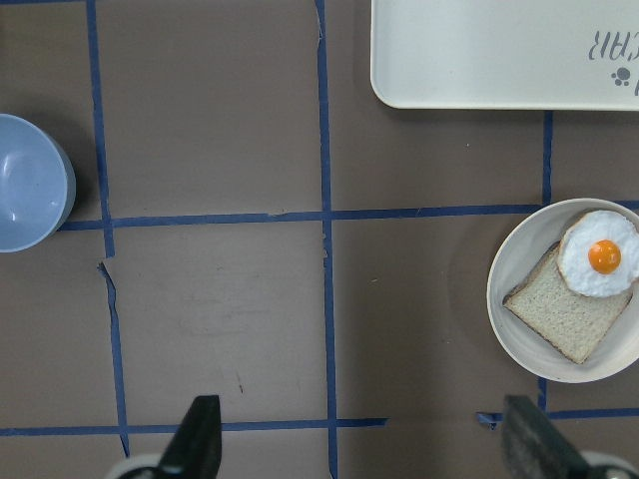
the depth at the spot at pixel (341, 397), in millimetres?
Around 529 millimetres
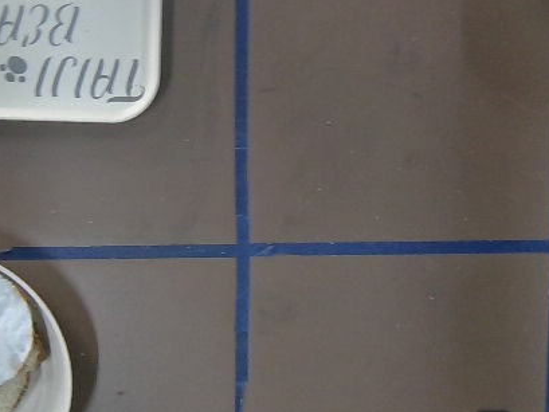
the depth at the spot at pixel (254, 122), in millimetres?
Around 460 millimetres
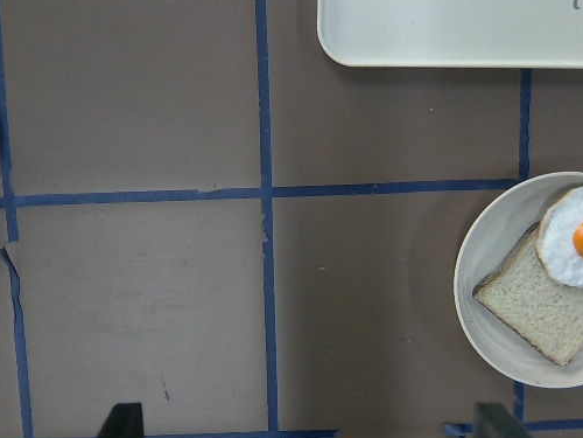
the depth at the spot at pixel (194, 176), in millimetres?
Around 500 millimetres
